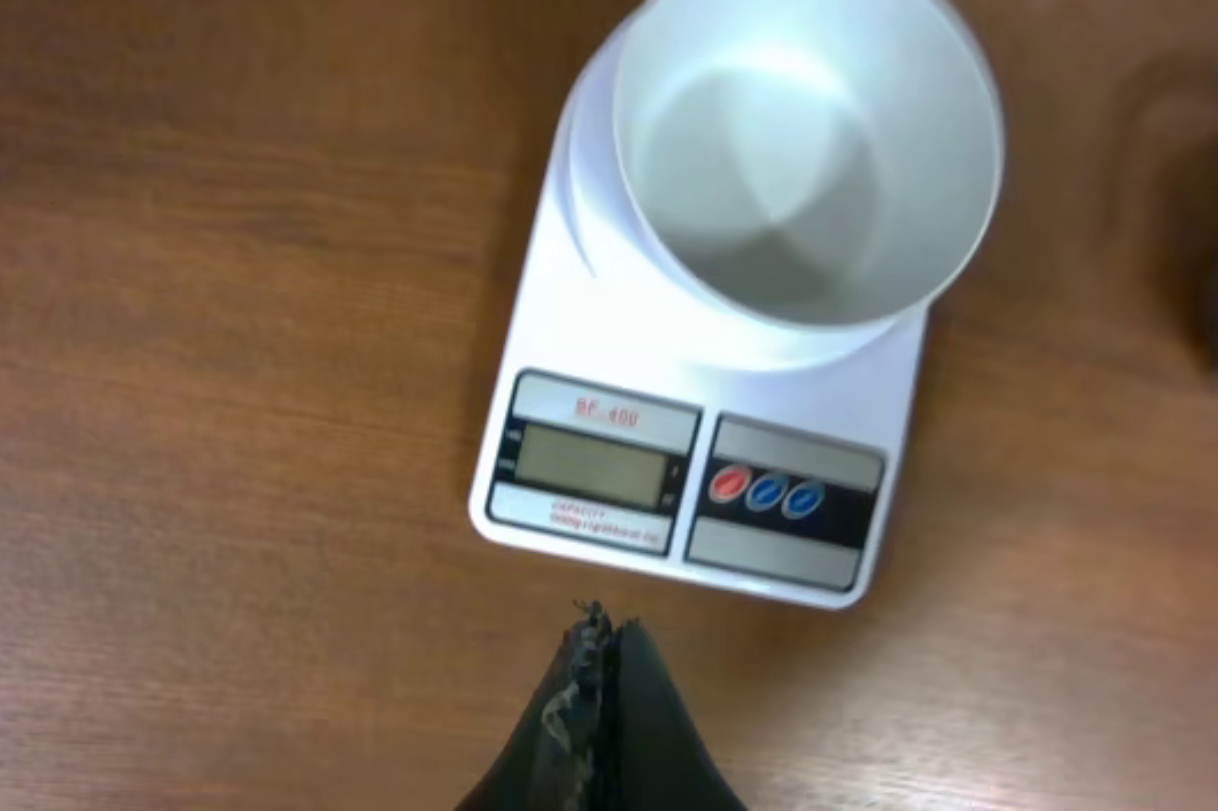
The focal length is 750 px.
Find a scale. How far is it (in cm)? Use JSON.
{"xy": [692, 451], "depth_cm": 27.0}
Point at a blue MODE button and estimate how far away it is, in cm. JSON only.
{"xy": [810, 492], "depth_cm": 27.6}
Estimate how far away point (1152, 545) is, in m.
0.320
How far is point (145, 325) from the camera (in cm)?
26.2
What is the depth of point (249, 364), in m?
0.266
